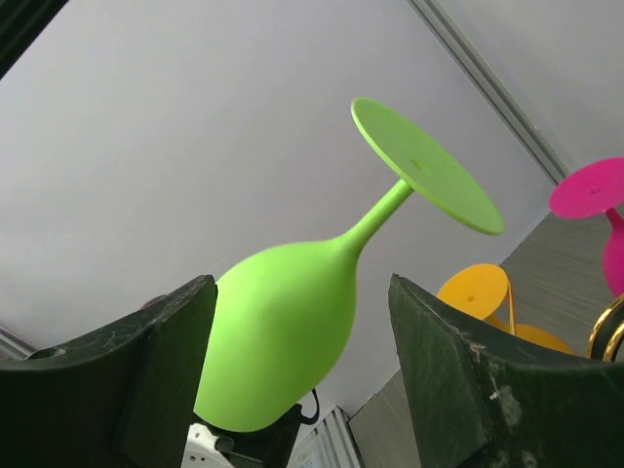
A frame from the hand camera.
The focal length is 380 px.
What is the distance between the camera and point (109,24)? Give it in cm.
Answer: Roughly 66.7 centimetres.
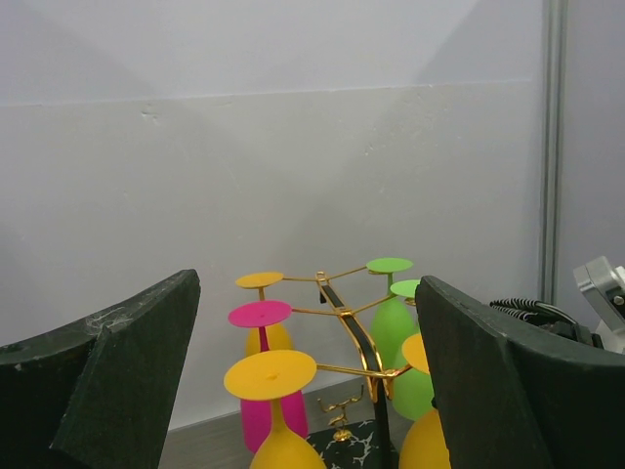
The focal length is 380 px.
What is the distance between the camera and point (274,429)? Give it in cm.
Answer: Roughly 31.5 centimetres.
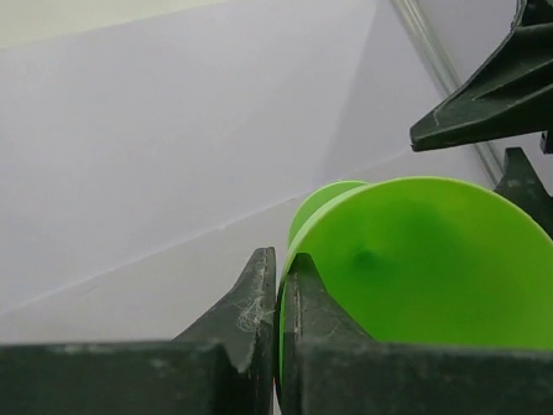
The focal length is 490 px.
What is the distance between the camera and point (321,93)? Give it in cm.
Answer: Roughly 82.4 centimetres.
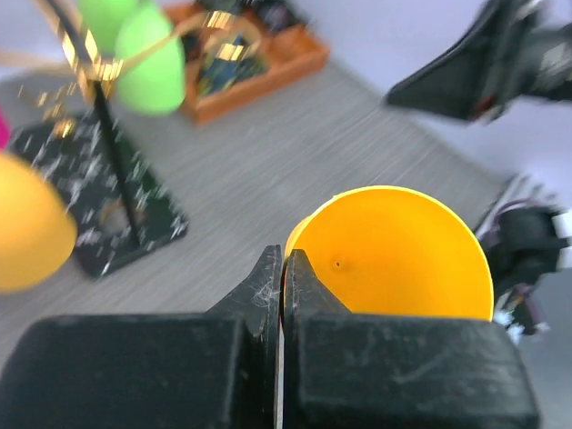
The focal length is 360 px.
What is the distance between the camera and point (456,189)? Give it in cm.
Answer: Roughly 66.4 centimetres.
